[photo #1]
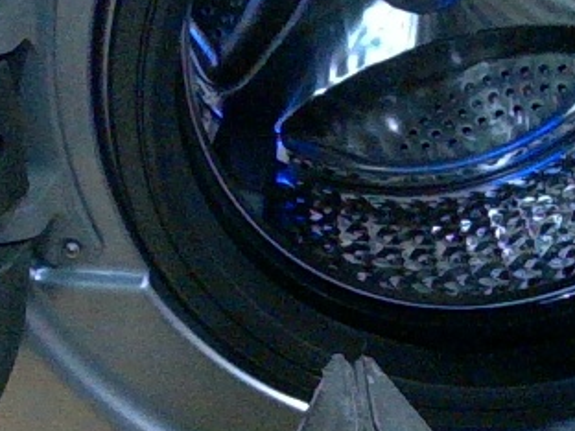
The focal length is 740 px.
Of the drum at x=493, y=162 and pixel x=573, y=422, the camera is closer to pixel x=573, y=422.
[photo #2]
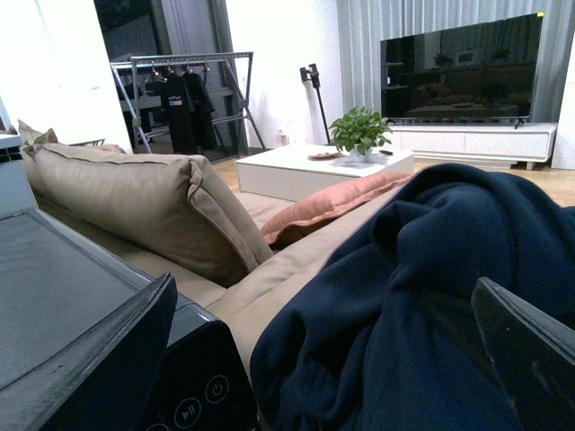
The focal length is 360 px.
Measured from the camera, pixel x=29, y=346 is 239mm away.
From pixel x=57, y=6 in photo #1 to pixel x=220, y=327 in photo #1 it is 175mm.
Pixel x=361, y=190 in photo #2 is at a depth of 900mm.
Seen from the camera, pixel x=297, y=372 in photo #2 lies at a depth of 239mm.
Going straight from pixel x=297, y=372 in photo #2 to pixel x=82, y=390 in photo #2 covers 195mm.
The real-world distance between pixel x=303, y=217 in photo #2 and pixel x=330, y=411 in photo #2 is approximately 703mm.
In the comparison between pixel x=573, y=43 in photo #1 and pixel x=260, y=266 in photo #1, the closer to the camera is pixel x=260, y=266 in photo #1.
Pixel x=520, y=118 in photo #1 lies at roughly 796mm from the camera.
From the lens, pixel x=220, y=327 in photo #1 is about 377mm away.
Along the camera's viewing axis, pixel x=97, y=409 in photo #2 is 67mm out.
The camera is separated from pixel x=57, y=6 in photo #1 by 285mm.
